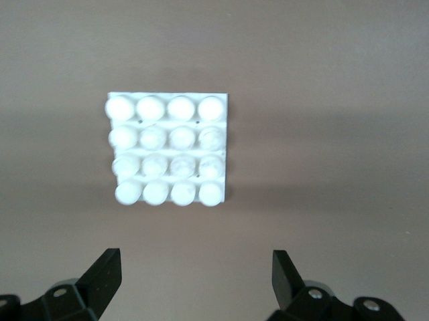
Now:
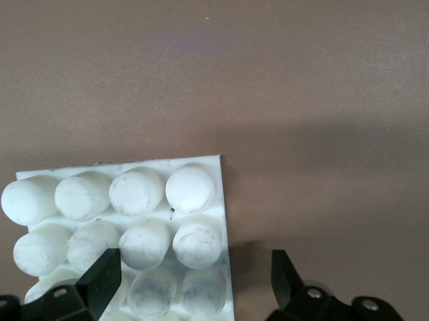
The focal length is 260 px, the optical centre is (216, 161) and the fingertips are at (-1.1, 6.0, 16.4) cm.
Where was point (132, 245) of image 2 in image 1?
[177, 137]
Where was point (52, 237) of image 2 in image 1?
[132, 130]
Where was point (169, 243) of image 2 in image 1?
[196, 138]
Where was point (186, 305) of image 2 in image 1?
[202, 171]
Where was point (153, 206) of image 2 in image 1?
[189, 118]
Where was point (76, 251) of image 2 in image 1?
[147, 137]
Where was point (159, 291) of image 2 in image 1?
[188, 163]
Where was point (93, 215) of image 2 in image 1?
[154, 120]
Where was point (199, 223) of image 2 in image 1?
[213, 128]
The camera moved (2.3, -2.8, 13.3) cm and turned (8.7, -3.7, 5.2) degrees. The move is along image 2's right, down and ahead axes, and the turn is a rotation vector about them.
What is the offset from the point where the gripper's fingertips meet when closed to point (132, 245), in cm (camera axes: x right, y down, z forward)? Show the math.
Match in image 1: (177, 137)
Lens distortion: small
Corrected for the turn = (177, 137) rotated by (-8.7, 3.7, -5.2) degrees = (194, 179)
Disparity in y = 179 − 245 = -66 px
Pixels from centre = 179 − 161 = 18 px
Depth = (focal length × move down − pixels from centre × move ahead) / disparity = (260 × (-2.8) − 18 × 13.3) / (-66) = (-728 − 239.4) / (-66) = -967.4 / (-66) = 14.7 cm
Right of the camera = (x − centre x) × depth / focal length = (132 − 216) × 14.7 / 260 = -4.7 cm
Down from the camera = (y − centre y) × depth / focal length = (245 − 161) × 14.7 / 260 = 4.7 cm
Offset = (right, down, depth) − fingertips = (-4.7, 4.7, 14.7) − (-1.1, 6.0, 16.4) = (-3.6, -1.3, -1.7) cm
Would the fingertips close on that exact spot? maybe
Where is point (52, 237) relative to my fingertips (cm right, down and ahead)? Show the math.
Match in image 1: (132, 130)
Lens distortion: small
Corrected for the turn = (132, 130) rotated by (-8.7, 3.7, -5.2) degrees = (150, 177)
Disparity in x = 150 − 52 = 98 px
Pixels from centre = 150 − 216 = -66 px
Depth = (focal length × move right − pixels from centre × move ahead) / disparity = (260 × 2.3 − (-66) × 13.3) / 98 = (598 − (-877.8)) / 98 = 1475.8 / 98 = 15.1 cm
Right of the camera = (x − centre x) × depth / focal length = (52 − 216) × 15.1 / 260 = -9.5 cm
Down from the camera = (y − centre y) × depth / focal length = (237 − 161) × 15.1 / 260 = 4.4 cm
Offset = (right, down, depth) − fingertips = (-9.5, 4.4, 15.1) − (-1.1, 6.0, 16.4) = (-8.4, -1.6, -1.3) cm
Would the fingertips close on that exact spot? no
